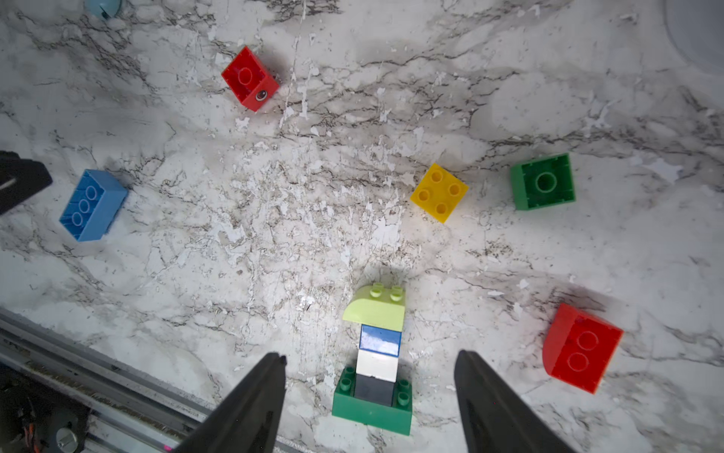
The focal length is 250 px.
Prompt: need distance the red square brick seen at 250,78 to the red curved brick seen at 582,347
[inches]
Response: 12.6 inches

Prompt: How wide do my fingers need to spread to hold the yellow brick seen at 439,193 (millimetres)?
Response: 32 millimetres

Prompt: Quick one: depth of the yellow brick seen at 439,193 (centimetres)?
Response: 19.2 centimetres

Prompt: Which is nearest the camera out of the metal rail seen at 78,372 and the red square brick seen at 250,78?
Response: the red square brick

